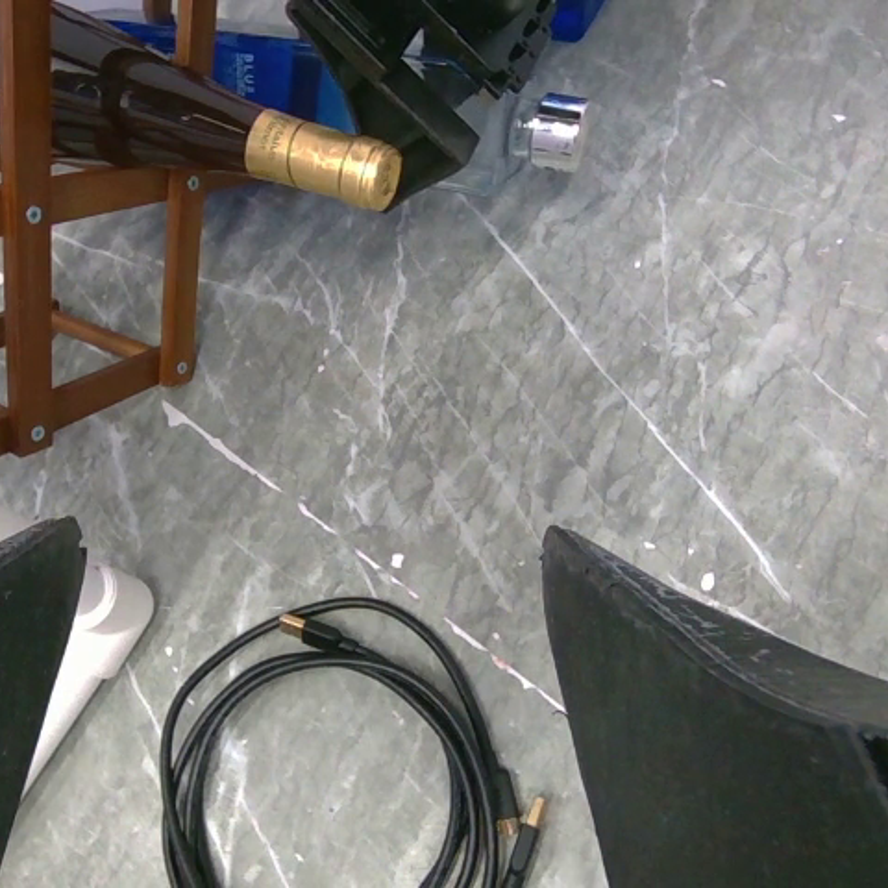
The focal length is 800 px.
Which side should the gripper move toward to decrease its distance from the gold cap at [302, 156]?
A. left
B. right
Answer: A. left
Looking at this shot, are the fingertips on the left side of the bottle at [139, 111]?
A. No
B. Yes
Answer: A. No
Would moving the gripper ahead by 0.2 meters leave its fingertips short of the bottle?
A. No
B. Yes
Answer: B. Yes
